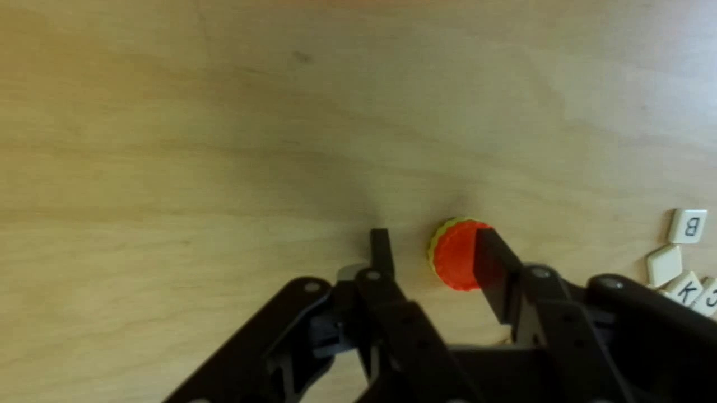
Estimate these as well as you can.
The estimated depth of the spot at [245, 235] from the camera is 16 cm.
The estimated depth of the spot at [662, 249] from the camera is 22 cm.
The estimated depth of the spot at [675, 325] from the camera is 10 cm.
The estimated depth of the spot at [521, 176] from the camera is 19 cm.
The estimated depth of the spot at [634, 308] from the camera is 11 cm.
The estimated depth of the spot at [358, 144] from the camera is 16 cm.
